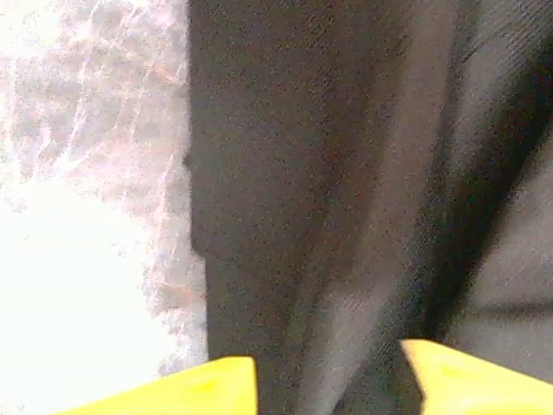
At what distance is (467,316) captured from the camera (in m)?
0.113

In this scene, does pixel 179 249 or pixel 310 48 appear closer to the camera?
pixel 310 48

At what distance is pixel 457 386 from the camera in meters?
0.074

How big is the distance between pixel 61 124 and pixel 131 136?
0.078 feet

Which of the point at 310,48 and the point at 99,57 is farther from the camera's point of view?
the point at 99,57

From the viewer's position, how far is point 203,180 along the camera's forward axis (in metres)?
0.168

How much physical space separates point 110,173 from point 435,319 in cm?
13.4

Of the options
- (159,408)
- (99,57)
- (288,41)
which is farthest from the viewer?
(99,57)

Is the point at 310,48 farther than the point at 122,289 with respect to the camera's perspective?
No

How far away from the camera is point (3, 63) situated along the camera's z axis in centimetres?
18.0

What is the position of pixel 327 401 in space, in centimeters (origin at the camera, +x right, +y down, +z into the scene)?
(1.1, 4.0, 11.5)

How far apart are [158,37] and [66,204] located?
69 millimetres

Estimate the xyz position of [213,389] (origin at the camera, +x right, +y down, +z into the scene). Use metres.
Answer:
(-0.009, 0.026, 0.079)

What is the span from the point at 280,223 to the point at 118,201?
8.9 centimetres

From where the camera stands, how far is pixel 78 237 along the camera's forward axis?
208mm

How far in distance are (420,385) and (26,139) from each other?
0.164 meters

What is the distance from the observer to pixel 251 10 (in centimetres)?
13.0

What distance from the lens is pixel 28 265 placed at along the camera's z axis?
20.7cm

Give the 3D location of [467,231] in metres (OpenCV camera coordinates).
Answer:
(0.039, 0.005, 0.109)

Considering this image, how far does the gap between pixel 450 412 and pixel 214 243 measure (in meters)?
0.114

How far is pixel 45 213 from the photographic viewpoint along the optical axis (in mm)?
202

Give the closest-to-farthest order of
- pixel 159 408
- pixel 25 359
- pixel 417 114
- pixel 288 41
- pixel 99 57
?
pixel 159 408
pixel 417 114
pixel 288 41
pixel 99 57
pixel 25 359

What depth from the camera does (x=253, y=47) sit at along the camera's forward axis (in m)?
0.133
